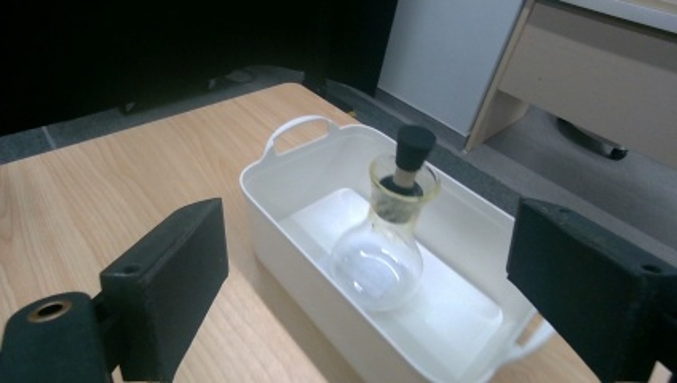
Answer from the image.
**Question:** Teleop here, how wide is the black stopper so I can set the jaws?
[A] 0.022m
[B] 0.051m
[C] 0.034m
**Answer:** [A]

